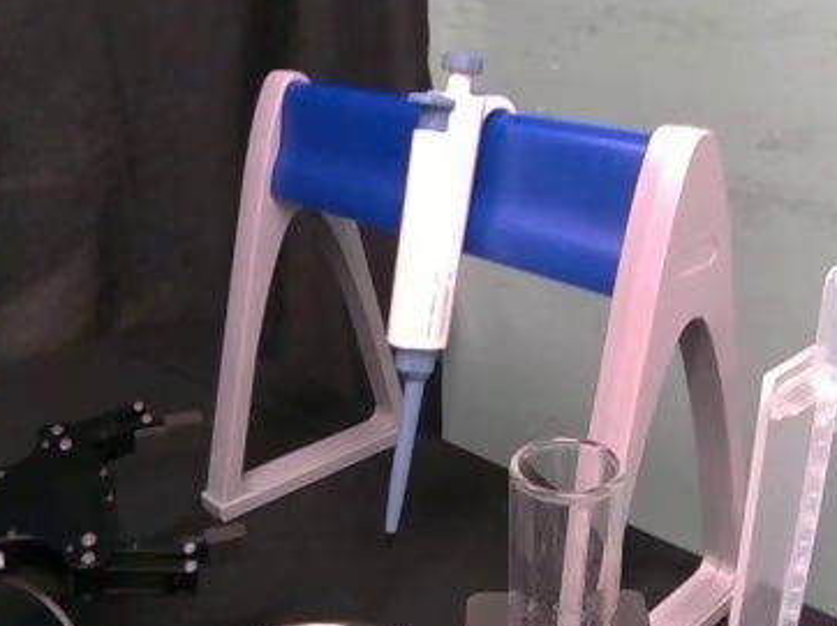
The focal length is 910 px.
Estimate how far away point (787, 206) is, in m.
0.775
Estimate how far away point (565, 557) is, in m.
0.137
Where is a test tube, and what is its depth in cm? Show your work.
Pixel: (567, 518)
Opposite edges: (509, 623), (611, 623)
Apparent size = 611 - 509 = 102 px
Real size ≈ 1.6 cm
Depth = focal length * real size / apparent size = 910 * 1.6 / 102 = 14.3 cm
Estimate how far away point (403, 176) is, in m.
0.474
